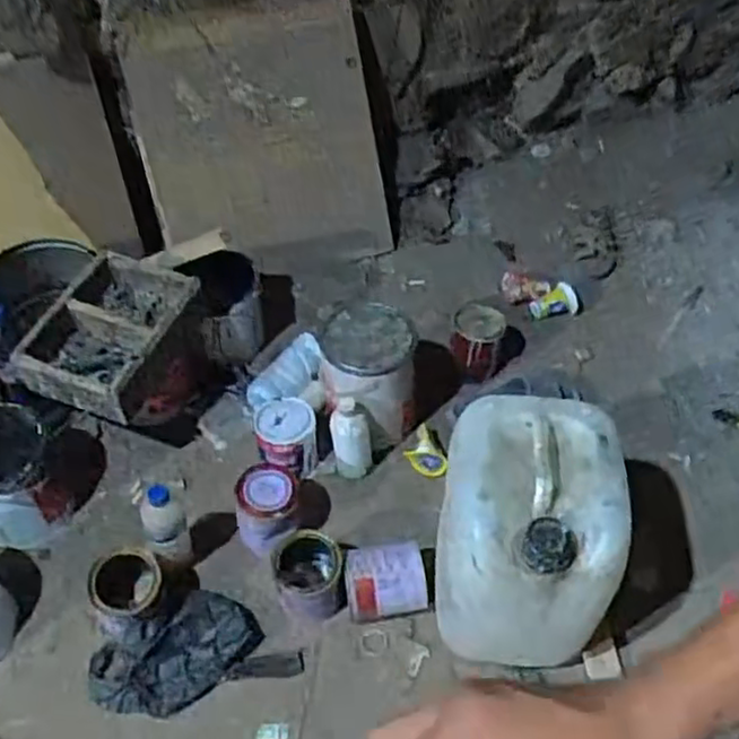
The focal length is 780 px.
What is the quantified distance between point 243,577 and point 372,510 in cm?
27.6

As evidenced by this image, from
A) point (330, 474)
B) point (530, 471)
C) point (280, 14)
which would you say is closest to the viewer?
point (530, 471)

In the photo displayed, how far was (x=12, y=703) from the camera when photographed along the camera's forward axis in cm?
125.2

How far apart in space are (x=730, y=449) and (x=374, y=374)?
29.77 inches

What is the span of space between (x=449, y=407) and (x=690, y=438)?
1.593ft

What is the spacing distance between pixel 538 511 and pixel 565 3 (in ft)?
4.780

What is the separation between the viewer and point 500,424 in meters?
1.110

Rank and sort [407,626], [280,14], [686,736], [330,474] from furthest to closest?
[280,14], [330,474], [407,626], [686,736]

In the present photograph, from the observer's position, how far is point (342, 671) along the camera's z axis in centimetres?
126.0

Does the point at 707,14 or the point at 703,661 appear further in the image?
the point at 707,14

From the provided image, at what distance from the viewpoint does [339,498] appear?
1.500 metres

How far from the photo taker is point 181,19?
1.756 metres

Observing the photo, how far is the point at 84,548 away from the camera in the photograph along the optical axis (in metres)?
1.441

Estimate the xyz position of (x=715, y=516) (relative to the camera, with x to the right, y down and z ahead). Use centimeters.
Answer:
(64.8, 27.6, 145.9)

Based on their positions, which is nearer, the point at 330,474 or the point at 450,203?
the point at 330,474

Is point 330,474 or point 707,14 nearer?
point 330,474

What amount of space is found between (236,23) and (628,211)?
1092 mm

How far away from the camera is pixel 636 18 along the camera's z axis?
1.938 m

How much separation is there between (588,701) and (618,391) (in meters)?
1.419

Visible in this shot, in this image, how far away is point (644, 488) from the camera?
57.98 inches

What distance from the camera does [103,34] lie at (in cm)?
171.4

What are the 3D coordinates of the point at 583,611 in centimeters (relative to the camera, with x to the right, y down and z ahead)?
(29.8, 33.7, 108.6)

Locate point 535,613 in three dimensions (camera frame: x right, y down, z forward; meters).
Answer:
(0.229, 0.337, 1.081)
